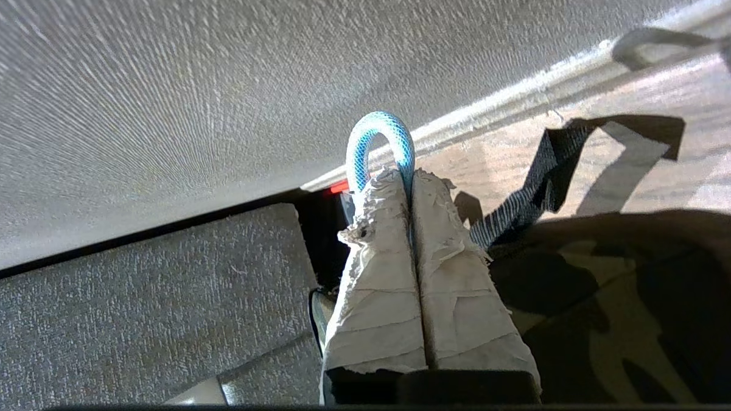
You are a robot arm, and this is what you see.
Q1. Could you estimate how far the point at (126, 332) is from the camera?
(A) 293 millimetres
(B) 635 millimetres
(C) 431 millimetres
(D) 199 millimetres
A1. B

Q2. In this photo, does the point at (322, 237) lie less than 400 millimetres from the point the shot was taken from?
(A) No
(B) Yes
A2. A

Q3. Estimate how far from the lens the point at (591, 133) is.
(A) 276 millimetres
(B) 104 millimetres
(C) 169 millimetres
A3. A

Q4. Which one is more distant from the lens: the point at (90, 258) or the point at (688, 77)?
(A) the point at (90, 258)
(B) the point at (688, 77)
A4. A

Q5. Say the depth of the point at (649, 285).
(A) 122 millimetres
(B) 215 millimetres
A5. B

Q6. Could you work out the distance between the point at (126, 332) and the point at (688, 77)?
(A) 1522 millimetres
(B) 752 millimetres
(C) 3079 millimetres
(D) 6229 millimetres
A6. B

